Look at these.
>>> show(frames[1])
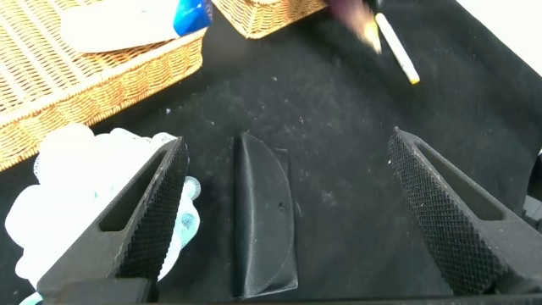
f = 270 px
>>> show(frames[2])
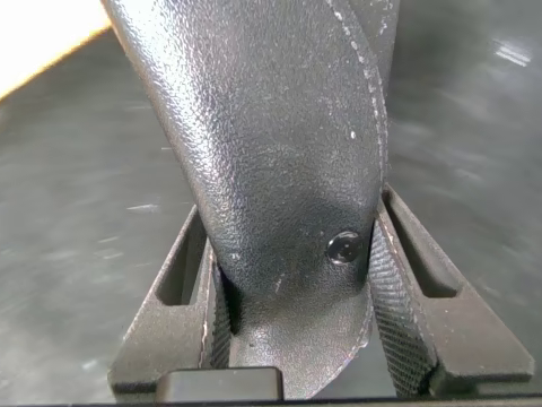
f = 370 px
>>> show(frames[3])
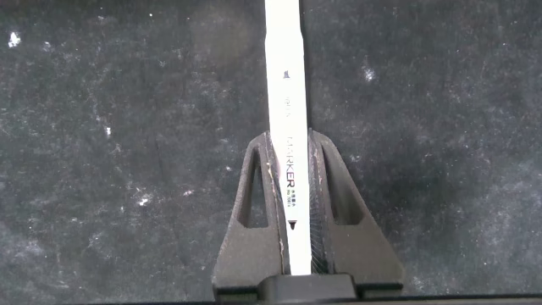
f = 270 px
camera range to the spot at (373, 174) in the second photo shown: 12 cm
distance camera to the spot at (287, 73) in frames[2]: 10 cm
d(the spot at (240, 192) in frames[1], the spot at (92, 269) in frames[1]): 23 cm
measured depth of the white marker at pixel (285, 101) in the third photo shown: 11 cm
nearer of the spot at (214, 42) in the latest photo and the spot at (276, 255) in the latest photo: the spot at (276, 255) in the latest photo
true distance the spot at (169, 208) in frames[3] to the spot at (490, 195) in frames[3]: 15 cm
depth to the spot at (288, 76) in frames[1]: 41 cm
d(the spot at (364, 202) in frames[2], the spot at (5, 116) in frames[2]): 22 cm
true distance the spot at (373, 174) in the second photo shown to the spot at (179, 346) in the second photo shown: 8 cm
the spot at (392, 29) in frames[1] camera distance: 53 cm
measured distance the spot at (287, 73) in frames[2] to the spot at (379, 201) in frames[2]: 6 cm
